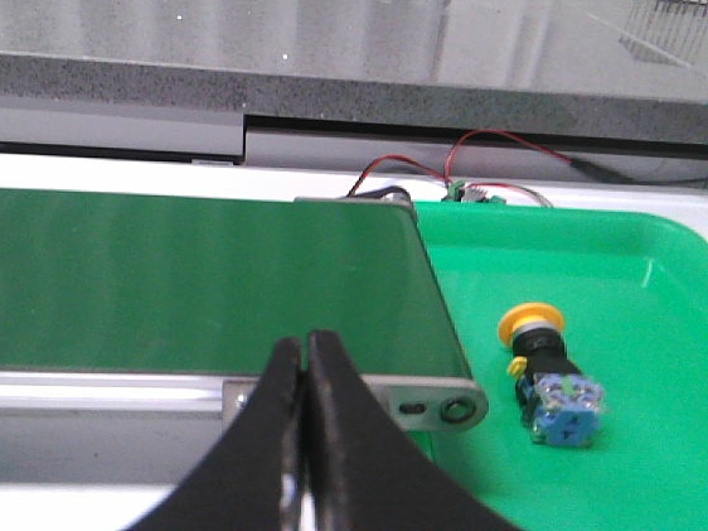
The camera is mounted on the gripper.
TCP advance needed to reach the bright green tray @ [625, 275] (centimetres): 32.3
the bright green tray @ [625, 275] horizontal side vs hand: right
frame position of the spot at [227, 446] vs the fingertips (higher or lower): lower
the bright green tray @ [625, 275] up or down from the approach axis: down
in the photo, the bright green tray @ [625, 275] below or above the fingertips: above
